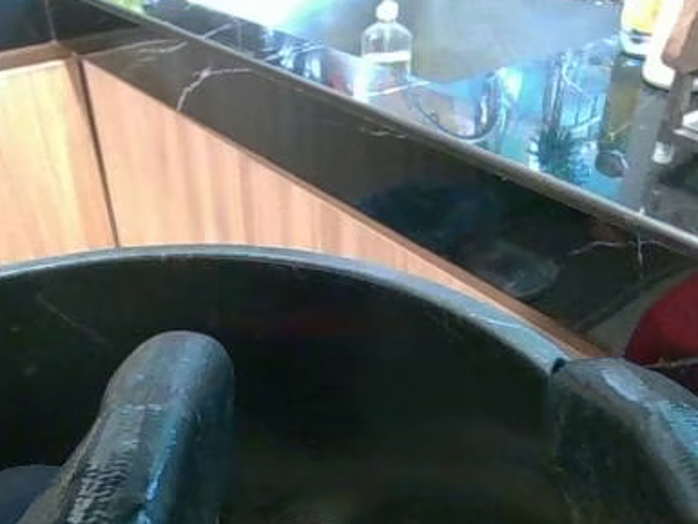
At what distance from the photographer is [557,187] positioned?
0.46 meters

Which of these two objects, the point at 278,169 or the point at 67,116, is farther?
the point at 67,116

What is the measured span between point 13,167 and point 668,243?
3.442 feet

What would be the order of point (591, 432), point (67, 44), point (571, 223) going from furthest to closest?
point (67, 44) → point (571, 223) → point (591, 432)

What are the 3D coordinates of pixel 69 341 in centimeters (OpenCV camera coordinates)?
(-10.4, 3.0, 27.1)

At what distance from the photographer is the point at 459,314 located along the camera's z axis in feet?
0.77

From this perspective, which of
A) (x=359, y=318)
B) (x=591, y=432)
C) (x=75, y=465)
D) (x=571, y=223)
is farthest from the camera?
(x=571, y=223)

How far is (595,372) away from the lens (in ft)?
0.29

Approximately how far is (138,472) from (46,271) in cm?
21.4

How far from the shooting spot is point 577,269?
0.47 m

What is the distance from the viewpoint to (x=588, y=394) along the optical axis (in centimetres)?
8.8

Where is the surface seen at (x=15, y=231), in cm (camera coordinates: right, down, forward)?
(-55.3, -5.0, 120.8)

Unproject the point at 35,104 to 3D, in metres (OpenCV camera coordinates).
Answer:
(-0.491, -0.246, 1.151)

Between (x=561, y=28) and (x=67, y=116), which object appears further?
(x=67, y=116)

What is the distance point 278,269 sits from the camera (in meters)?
0.26

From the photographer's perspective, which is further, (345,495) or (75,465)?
(345,495)

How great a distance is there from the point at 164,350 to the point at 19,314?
19.5 centimetres

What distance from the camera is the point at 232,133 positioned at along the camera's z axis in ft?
2.66

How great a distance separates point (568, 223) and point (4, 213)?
3.297 feet

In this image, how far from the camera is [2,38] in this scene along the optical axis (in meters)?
1.10

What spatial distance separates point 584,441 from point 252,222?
0.77 metres

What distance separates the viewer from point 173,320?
0.28 m

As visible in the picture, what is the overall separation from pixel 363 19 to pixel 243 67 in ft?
1.76
